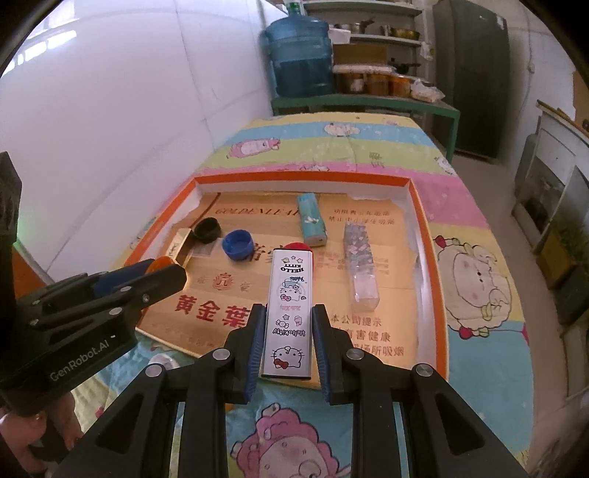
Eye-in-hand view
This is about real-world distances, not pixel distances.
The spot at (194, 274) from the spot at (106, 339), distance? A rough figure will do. 15 centimetres.
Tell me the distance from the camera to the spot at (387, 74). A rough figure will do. 66 centimetres.
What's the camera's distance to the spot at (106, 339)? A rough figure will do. 6 centimetres.
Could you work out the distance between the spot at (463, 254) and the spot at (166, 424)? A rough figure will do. 27 centimetres.
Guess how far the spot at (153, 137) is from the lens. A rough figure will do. 30 centimetres.
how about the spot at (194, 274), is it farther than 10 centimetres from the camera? Yes.
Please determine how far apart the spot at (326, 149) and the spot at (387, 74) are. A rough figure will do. 70 centimetres.
